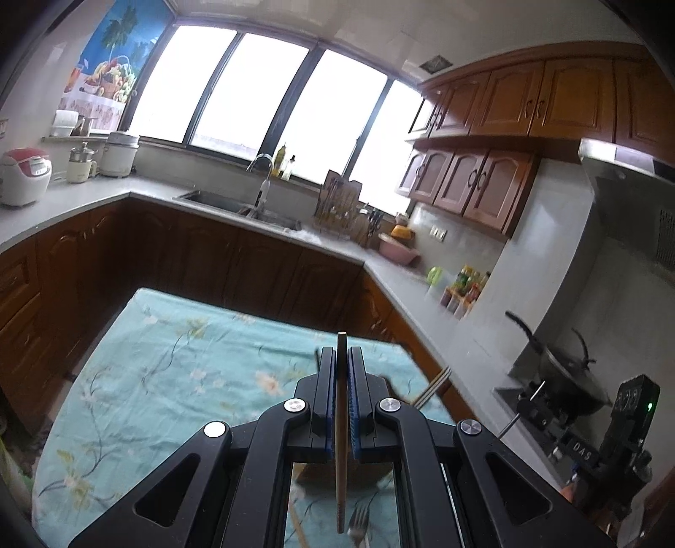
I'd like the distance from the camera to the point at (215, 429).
0.061 m.

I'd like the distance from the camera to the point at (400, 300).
1.119 m.

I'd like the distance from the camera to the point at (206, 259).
1.298 m.

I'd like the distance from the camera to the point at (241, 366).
0.473 m.

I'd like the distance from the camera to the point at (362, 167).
2.069 m.

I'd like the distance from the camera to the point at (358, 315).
1.437 m.

